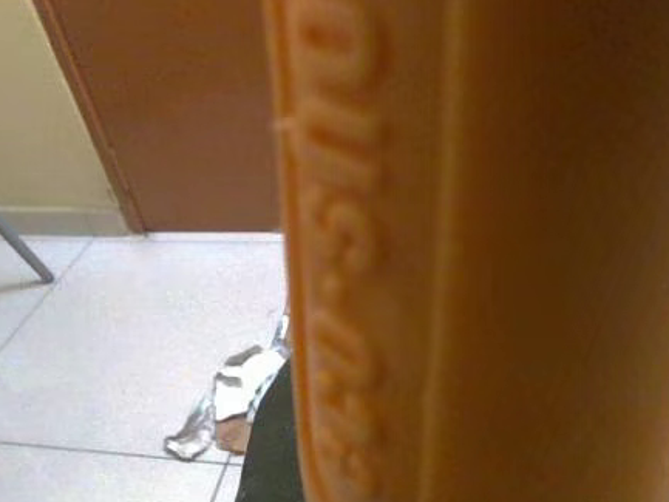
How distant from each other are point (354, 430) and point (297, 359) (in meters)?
0.010

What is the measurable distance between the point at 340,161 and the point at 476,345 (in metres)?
0.019

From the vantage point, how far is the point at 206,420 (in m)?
1.025

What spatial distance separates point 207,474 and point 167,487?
6.1 cm

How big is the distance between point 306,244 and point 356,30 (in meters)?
0.021

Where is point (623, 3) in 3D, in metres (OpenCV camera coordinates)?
(0.018, -0.016, 0.038)

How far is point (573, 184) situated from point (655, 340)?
15 millimetres

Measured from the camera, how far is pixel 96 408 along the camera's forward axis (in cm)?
109.1

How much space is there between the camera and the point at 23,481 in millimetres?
1001

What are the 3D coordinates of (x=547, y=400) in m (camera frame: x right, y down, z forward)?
(0.017, 0.012, 0.050)

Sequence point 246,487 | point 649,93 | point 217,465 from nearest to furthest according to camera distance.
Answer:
point 649,93
point 246,487
point 217,465

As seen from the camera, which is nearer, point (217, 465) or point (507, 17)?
point (507, 17)

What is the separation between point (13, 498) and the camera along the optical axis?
3.215ft

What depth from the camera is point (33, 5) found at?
1201mm

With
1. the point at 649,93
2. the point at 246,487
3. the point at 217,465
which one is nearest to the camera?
the point at 649,93

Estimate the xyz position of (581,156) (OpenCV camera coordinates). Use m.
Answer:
(0.017, -0.007, 0.042)

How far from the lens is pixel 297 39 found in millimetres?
51

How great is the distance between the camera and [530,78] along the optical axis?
41 millimetres

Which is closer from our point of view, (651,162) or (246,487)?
(651,162)

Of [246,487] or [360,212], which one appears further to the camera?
[246,487]

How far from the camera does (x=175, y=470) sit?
97.3 cm

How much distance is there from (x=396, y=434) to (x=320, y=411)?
0.033 feet

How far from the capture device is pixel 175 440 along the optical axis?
1006 millimetres
